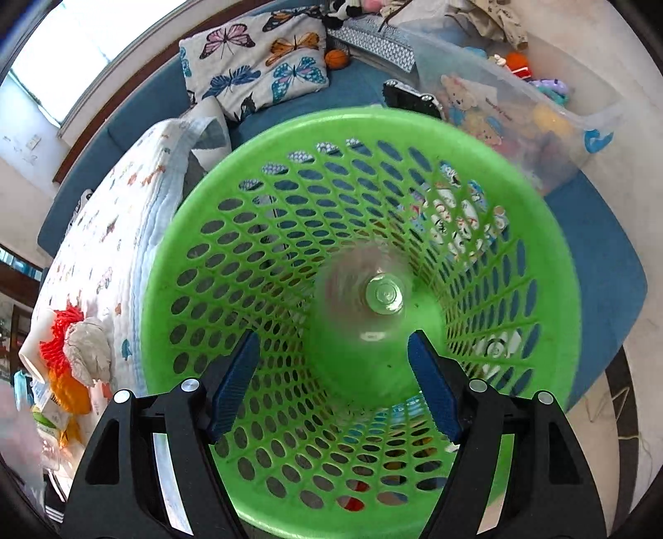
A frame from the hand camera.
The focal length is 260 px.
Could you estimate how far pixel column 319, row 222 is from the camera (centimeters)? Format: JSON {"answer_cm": 26.5}
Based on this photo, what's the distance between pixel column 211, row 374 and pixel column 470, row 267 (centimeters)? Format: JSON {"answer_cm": 19.4}
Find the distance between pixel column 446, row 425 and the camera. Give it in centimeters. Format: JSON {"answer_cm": 6.6}
